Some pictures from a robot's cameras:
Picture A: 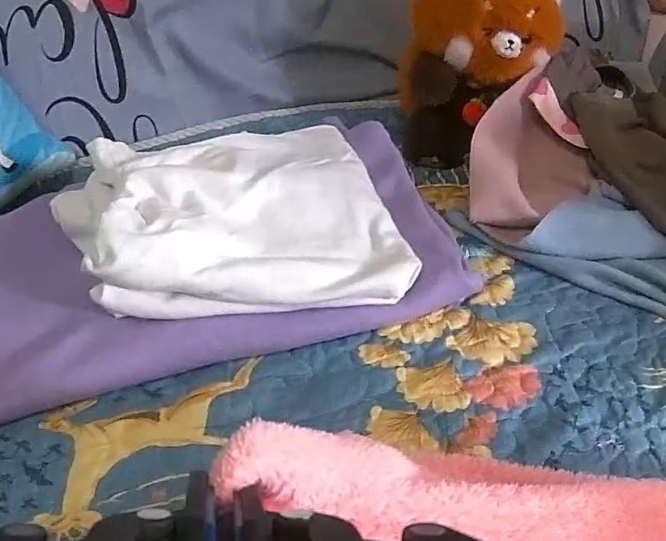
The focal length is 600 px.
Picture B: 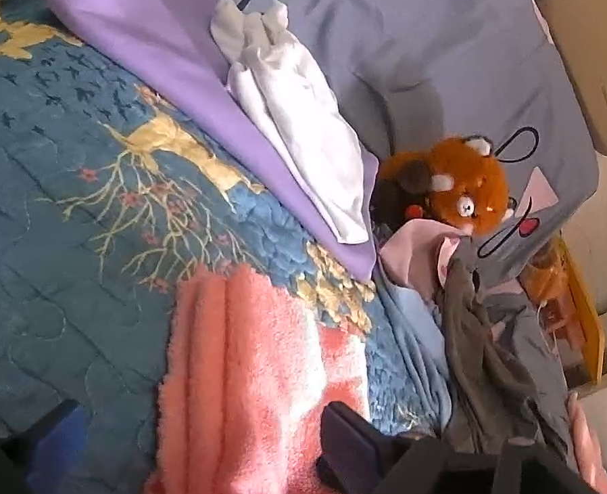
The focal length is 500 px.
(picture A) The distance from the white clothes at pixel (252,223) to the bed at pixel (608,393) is 260 millimetres.
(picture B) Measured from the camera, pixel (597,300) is 1340 millimetres away.
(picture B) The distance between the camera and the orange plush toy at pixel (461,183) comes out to 691 millimetres.
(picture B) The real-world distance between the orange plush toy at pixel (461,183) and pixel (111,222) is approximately 548 millimetres.
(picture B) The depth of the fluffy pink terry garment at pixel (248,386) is 231 millimetres.
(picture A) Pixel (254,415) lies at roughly 337 millimetres from the camera.
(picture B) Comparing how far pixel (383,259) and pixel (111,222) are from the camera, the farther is pixel (383,259).
